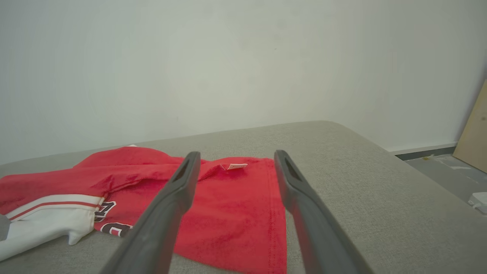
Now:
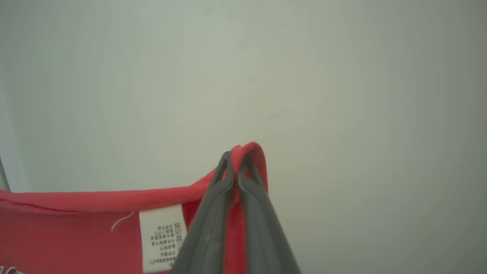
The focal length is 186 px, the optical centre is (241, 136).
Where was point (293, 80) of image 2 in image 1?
out of view
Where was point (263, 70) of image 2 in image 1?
out of view
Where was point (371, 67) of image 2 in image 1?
out of view
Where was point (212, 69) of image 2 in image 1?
out of view
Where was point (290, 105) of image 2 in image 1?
out of view
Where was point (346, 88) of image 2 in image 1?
out of view
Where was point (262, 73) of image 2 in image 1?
out of view
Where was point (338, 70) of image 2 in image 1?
out of view
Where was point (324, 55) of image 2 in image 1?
out of view
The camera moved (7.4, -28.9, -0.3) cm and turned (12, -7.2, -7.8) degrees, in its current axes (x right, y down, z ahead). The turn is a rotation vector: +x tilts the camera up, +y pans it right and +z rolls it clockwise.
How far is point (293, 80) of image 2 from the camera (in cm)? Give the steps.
Same point in image 1: out of view, so can't triangulate
Depth ≈ 43.2 cm
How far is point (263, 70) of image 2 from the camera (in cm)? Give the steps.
Same point in image 1: out of view, so can't triangulate
Depth ≈ 44.2 cm
